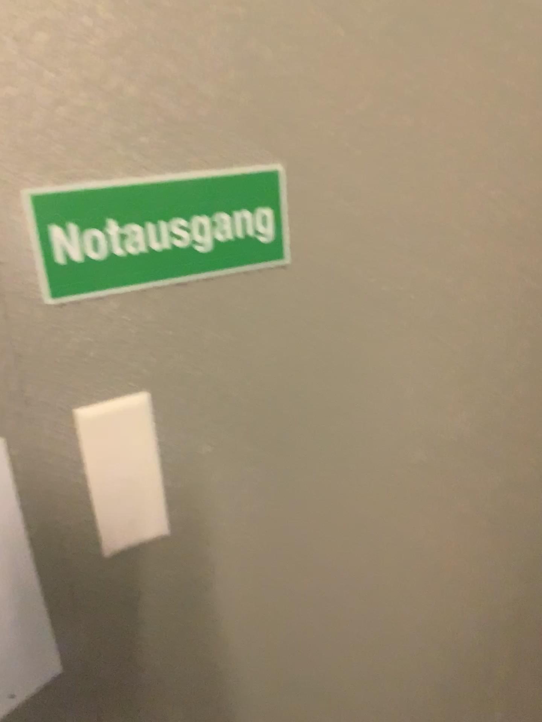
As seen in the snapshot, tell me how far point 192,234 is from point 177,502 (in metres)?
0.35

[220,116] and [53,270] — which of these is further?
[220,116]

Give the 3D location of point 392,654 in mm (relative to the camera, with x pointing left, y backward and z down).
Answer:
(-216, -1050, 531)

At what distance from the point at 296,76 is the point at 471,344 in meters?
0.47

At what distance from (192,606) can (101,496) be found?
0.77ft

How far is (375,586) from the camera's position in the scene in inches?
39.3

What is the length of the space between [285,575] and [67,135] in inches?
26.9

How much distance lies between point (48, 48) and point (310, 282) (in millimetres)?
396

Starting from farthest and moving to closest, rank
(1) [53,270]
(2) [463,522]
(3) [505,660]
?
(3) [505,660] > (2) [463,522] > (1) [53,270]

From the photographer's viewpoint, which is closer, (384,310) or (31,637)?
(31,637)

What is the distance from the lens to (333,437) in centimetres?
87

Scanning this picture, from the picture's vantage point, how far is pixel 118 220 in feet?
2.13

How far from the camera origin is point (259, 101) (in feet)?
2.27

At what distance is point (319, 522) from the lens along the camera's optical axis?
2.99 ft

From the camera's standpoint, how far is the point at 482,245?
867mm

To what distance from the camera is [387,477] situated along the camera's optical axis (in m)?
0.94

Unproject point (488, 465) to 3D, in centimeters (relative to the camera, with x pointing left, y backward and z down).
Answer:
(-37, -100, 19)

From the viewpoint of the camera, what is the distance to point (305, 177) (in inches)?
29.1

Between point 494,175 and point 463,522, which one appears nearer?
point 494,175

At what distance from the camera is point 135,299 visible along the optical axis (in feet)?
2.25

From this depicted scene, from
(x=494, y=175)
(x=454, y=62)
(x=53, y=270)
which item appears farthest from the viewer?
(x=494, y=175)

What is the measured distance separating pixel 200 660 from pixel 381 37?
2.91 ft

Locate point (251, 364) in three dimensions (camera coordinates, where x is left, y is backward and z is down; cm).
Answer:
(2, -78, 1)
